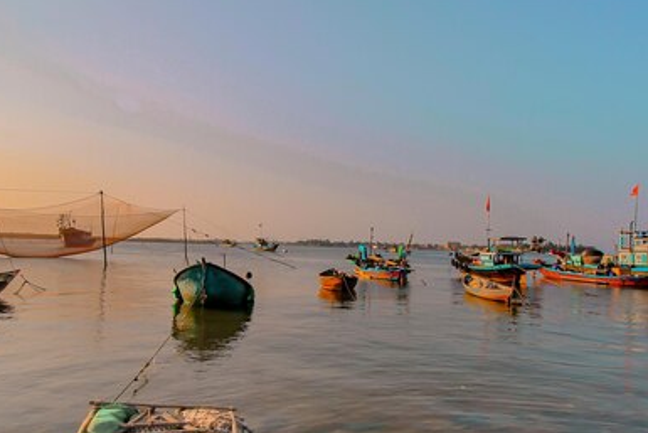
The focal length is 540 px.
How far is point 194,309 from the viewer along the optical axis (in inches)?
1214

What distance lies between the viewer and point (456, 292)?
168ft

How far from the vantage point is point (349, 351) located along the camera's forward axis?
64.1 ft

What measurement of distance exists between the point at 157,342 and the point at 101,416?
1182cm

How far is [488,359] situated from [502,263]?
133ft

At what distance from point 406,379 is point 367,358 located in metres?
3.32

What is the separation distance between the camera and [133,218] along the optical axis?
68452 mm

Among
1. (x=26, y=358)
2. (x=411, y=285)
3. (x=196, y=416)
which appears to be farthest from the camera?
(x=411, y=285)

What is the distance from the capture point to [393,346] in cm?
2079

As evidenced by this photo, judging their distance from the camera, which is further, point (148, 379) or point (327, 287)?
point (327, 287)

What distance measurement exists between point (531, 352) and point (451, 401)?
8.46 metres

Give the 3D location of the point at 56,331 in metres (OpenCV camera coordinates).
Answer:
(-11.14, 4.81, 22.09)

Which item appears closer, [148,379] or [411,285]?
[148,379]

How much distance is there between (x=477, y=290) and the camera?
41.0 metres

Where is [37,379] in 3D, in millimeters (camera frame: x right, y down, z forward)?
(-7522, 4319, 13839)

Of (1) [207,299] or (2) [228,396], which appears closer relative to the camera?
(2) [228,396]

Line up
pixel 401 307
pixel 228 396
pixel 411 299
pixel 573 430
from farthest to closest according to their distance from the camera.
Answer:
pixel 411 299, pixel 401 307, pixel 228 396, pixel 573 430

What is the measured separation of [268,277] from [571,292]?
33.8m

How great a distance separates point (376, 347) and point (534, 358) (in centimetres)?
563

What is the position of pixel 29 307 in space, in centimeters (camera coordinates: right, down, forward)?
(-1641, 514, 2967)

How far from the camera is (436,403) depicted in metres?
12.6

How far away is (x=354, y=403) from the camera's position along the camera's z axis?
12417 millimetres

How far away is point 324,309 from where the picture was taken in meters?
34.1
